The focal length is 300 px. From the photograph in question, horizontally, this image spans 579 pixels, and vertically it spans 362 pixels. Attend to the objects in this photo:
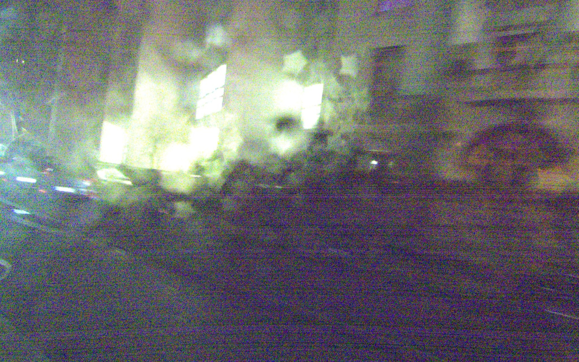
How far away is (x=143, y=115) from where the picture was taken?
69.5ft

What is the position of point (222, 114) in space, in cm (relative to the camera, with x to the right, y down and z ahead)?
(-391, -410, 1696)

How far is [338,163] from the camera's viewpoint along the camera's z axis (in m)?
7.98

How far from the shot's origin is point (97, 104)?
3038cm

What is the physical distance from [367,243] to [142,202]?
24.0 feet

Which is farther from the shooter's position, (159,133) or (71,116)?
(71,116)

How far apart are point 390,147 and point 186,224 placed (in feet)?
26.9

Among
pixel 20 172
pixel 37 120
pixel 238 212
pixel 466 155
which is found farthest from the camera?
pixel 37 120

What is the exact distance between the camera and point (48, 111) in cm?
4230

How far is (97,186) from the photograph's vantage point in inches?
319

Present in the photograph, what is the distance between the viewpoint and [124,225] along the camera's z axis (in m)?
7.46

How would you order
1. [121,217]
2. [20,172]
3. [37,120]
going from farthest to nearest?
[37,120] → [20,172] → [121,217]

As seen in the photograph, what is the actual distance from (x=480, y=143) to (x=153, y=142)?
20300mm

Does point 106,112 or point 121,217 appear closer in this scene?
point 121,217

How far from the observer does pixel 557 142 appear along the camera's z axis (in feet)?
29.0

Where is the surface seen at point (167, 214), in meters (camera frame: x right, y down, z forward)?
(-4.04, 0.78, 9.78)

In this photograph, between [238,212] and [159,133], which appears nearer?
[238,212]

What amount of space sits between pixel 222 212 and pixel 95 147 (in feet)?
90.4

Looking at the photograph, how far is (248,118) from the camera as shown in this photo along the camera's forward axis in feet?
58.6

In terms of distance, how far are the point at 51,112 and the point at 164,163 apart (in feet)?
109

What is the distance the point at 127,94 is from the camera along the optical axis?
25.2 metres

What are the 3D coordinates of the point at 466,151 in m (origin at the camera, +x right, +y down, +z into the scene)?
(5.91, -1.21, 10.00)

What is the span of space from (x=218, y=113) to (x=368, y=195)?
13049 millimetres
